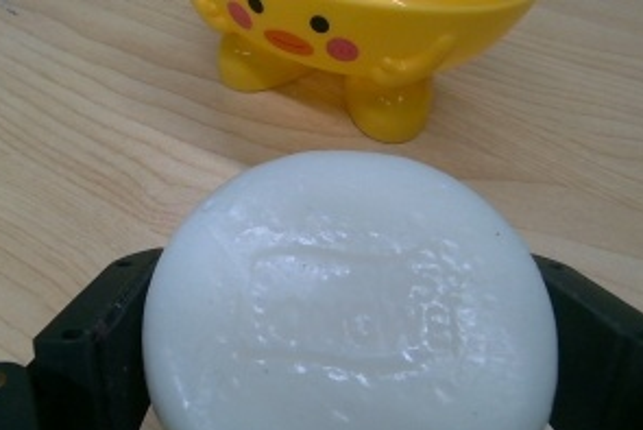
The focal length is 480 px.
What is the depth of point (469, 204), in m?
0.080
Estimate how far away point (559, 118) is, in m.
0.181
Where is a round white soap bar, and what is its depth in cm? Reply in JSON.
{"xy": [349, 343], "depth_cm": 6.8}
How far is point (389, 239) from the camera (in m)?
0.075
